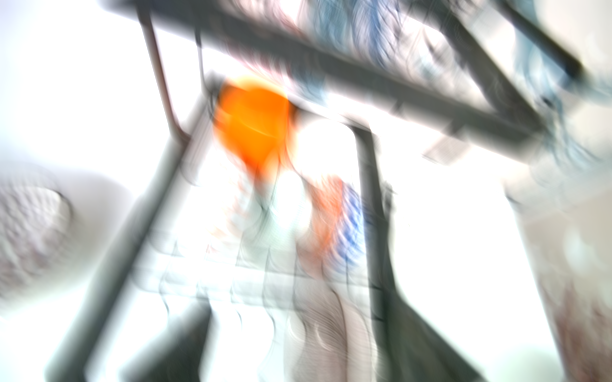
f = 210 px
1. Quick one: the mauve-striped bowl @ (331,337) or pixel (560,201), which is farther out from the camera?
pixel (560,201)
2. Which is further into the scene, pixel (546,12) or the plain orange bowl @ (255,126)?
pixel (546,12)
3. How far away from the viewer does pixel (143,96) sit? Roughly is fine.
14 inches
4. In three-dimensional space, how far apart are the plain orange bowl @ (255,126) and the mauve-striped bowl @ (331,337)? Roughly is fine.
10 inches
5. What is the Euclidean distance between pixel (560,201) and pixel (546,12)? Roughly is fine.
15 inches
